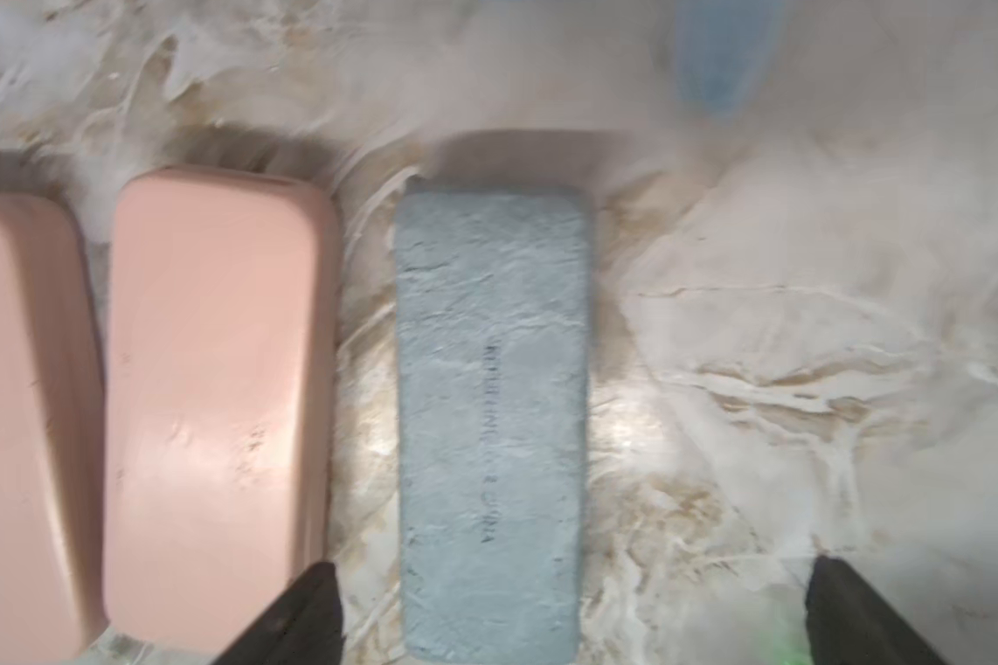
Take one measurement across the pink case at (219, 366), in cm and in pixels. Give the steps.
Real size ≈ 16.3 cm
Edge pixels: (204, 650), (230, 173)
Apparent size = √((230 − 204)² + (650 − 173)²) = 478 px
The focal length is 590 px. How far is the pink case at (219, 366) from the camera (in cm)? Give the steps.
Depth = focal length × real size ÷ apparent size = 590 × 16.3 ÷ 478 = 20.1 cm
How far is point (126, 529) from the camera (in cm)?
20.9
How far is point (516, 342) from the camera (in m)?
0.19
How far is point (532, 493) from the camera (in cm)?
20.2
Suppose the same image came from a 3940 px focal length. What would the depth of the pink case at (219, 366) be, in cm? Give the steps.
Depth = focal length × real size ÷ apparent size = 3940 × 16.3 ÷ 478 = 134.4 cm
